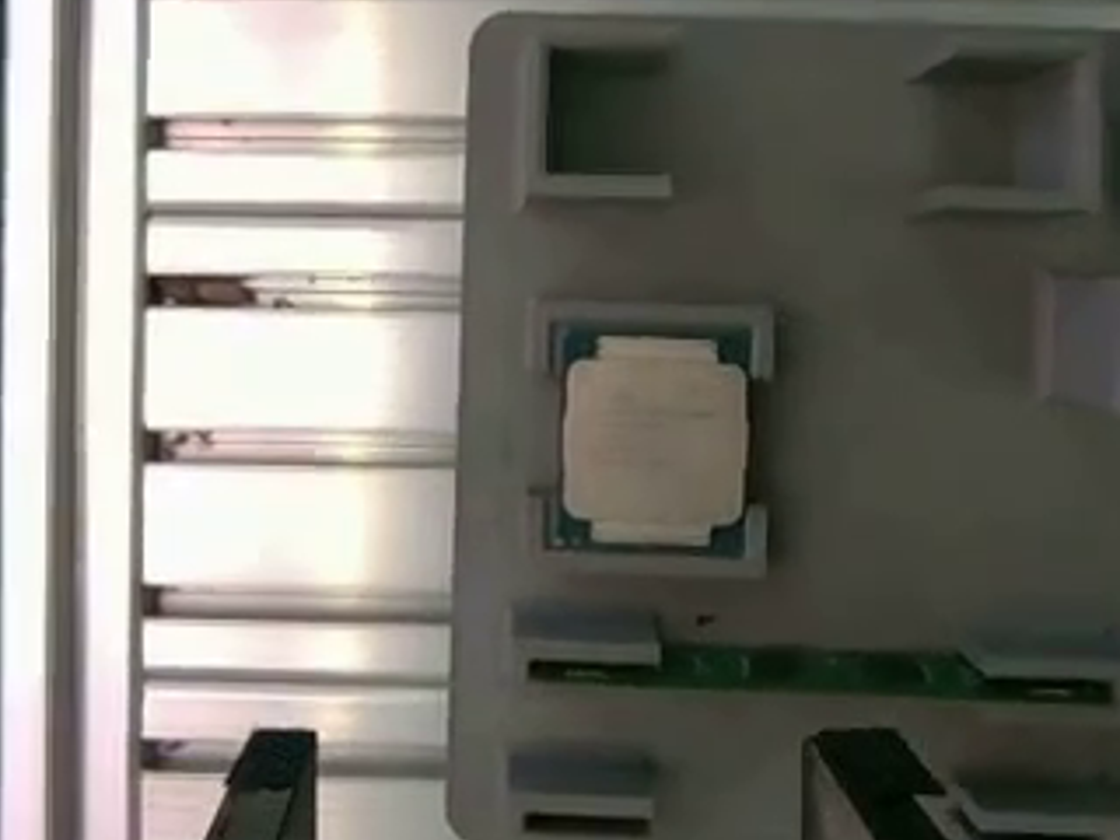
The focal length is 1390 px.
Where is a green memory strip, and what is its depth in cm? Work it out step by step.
Position in the image: (687, 666)
Endpoints: (540, 661), (1107, 682)
Size in pixels = √((1107 − 540)² + (682 − 661)²) = 567 px
Physical size ≈ 13.2 cm
Depth = focal length × physical size ÷ size in pixels = 1390 × 13.2 ÷ 567 = 32.4 cm
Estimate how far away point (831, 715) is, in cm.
34.2
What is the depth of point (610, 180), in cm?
30.5
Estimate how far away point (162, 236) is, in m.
0.355
